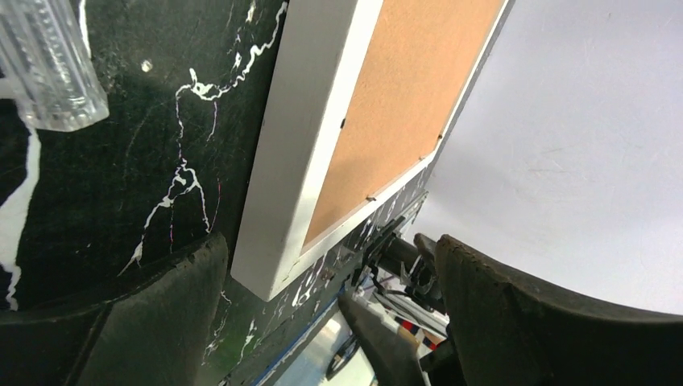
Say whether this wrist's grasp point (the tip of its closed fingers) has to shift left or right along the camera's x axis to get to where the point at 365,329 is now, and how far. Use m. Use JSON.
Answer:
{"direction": "right", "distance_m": 0.019}

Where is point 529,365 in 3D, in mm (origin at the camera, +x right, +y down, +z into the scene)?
(43, 38, 77)

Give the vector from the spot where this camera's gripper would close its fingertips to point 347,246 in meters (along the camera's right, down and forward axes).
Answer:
(0.016, 0.037, 0.232)

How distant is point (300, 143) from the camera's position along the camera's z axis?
12.8cm

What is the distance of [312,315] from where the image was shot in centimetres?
41.0

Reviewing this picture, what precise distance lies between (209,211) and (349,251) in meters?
0.284

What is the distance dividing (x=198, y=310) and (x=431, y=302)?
48.1cm

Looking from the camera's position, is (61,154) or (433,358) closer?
(61,154)

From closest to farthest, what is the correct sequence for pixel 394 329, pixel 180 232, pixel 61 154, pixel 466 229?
pixel 61 154
pixel 180 232
pixel 394 329
pixel 466 229

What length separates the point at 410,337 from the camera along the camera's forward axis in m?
0.229

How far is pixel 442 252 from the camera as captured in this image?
0.138 metres

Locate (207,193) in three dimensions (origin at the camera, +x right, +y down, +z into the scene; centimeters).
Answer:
(-4.8, -0.1, 13.0)

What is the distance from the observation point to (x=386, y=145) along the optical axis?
253 mm

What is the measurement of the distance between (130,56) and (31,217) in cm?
4.3

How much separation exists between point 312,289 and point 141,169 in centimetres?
26.3

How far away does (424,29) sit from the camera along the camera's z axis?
21.0cm

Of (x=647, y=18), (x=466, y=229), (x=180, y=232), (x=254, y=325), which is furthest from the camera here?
(x=466, y=229)

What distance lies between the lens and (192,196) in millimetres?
123

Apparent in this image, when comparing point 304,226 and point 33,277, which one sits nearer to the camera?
point 33,277

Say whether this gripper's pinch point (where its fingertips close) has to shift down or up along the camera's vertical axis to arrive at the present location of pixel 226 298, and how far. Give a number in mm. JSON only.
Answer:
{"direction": "down", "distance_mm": 37}

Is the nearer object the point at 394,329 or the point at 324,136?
the point at 324,136

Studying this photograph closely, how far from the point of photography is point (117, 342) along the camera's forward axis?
7.4 centimetres

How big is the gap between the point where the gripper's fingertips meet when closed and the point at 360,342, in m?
0.075

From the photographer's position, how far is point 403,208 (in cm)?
62.3

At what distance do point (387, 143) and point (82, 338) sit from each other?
217mm

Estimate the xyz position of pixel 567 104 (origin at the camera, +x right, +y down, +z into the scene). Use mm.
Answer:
(454, -179, 673)

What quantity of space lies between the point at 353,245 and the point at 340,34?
0.321m
